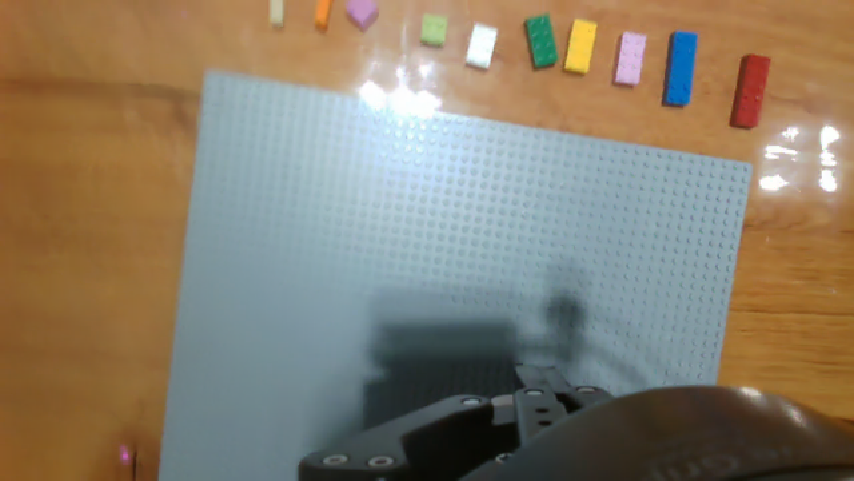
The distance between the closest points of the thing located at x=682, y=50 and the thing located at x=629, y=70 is 0.7 inches.
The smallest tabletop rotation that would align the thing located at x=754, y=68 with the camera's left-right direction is 82 deg.
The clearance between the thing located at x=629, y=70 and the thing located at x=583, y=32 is 0.7 inches.
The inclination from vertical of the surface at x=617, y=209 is 89 deg.
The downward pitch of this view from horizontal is 86 deg.
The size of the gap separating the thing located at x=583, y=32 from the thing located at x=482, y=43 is 1.9 inches.
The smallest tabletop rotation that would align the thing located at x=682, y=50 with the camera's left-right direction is 85 deg.
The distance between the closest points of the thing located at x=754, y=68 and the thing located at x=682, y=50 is 1.3 inches.
